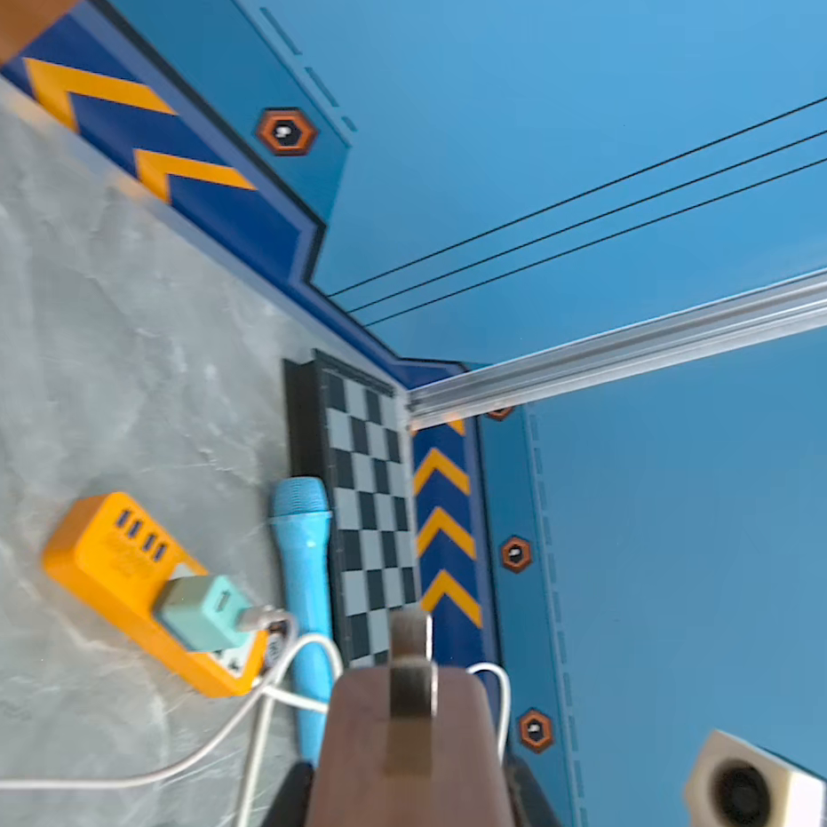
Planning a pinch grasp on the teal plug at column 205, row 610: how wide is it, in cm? 5.0 cm
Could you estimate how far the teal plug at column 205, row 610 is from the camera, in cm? 33.6 cm
